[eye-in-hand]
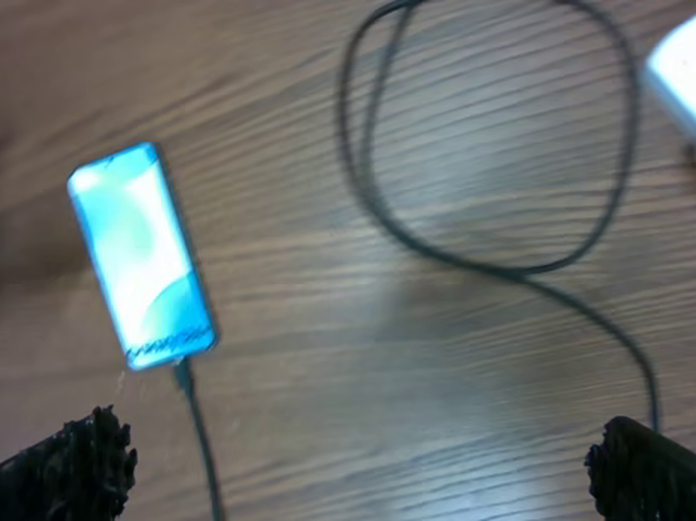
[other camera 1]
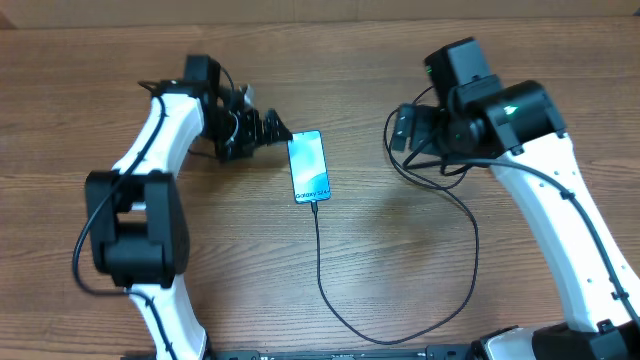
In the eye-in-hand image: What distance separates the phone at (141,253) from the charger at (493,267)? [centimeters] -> The phone at (141,253) and the charger at (493,267) are 25.3 cm apart.
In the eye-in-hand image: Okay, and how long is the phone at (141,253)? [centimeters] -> The estimate for the length of the phone at (141,253) is 15.7 cm.
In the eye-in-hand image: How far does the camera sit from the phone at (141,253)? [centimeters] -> The phone at (141,253) appears at a camera distance of 35.2 cm.
